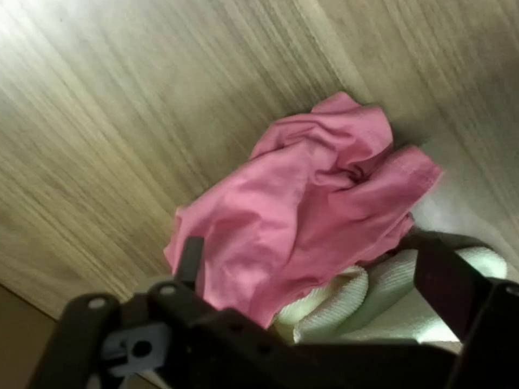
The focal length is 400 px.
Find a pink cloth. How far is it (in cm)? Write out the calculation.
Location: (303, 215)
Endpoints: (250, 156), (349, 265)
Size in the image = sqrt((349 - 250)^2 + (265 - 156)^2) = 147 px
Real size ≈ 9.9 cm
Distance = focal length * real size / size in the image = 400 * 9.9 / 147 = 26.9 cm
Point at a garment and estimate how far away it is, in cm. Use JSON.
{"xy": [371, 306], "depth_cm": 27.1}
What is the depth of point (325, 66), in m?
0.257
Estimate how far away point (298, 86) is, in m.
0.261
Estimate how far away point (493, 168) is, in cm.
29.4
